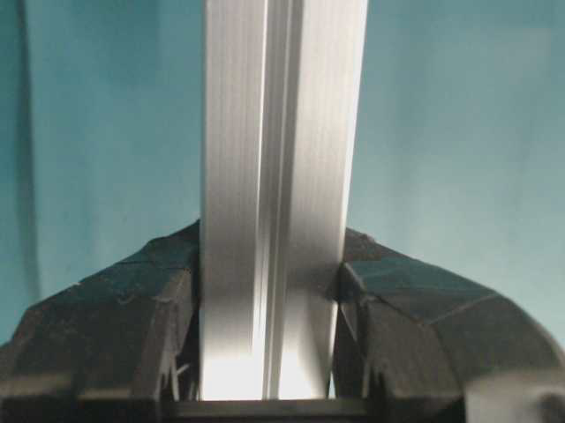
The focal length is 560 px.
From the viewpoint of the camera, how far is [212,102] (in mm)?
109

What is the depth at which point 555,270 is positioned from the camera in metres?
0.42

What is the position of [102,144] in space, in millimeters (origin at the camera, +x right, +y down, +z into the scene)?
(-114, -43, 378)

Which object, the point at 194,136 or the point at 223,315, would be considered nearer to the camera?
the point at 223,315

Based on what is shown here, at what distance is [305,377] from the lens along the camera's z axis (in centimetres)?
12.7

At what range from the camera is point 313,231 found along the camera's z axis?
0.12 m

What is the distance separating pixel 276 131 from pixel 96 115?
0.939 ft

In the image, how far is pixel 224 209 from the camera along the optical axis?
115 millimetres

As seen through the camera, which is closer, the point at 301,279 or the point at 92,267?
the point at 301,279

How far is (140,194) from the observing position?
0.39 meters

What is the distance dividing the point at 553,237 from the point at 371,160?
0.492 feet

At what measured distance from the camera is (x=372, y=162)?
0.39m

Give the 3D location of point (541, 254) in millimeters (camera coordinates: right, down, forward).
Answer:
(201, 35, 417)

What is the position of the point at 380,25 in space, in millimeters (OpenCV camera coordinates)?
(70, -116, 358)

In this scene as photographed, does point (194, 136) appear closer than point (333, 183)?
No

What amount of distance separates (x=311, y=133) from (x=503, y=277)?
360mm

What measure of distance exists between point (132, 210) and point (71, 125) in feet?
0.23

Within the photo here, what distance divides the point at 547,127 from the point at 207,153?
34.1 centimetres

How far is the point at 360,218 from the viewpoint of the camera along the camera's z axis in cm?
40.5

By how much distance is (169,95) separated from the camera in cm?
36.8

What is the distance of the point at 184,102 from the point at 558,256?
0.29 m
